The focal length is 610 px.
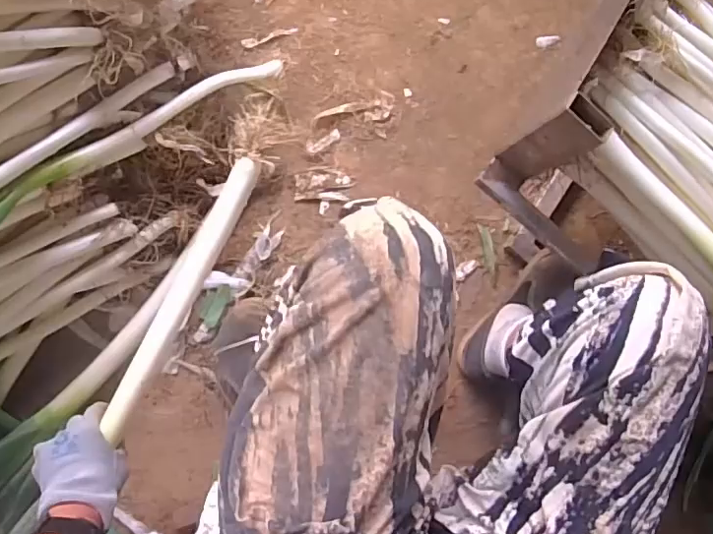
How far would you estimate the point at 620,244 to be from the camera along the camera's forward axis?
792mm

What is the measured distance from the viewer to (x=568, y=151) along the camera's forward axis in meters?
0.51

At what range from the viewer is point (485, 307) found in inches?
30.01

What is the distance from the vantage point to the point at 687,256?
506 mm

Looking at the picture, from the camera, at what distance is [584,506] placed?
0.36 m

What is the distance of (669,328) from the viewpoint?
34.6 centimetres

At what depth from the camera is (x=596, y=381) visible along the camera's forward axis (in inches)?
14.72

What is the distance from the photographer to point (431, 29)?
2.530ft
